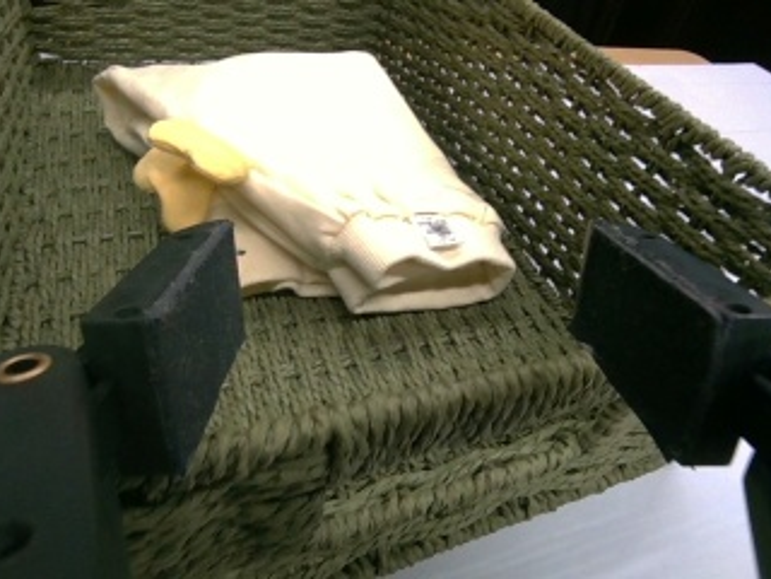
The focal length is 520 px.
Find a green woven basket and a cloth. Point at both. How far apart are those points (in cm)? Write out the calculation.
Green woven basket: at (413, 428), depth ≈ 9.5 cm
Cloth: at (352, 194), depth ≈ 23.0 cm
Gap in the image plane ≈ 6.9 cm
Depth gap = 23.0 − 9.5 = 13.5 cm
Distance = √(gap in the image plane² + depth gap²) = √(6.9² + 13.5²) = 15.2 cm
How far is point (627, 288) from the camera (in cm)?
9.4
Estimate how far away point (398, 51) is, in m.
0.397
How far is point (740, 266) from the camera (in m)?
0.186
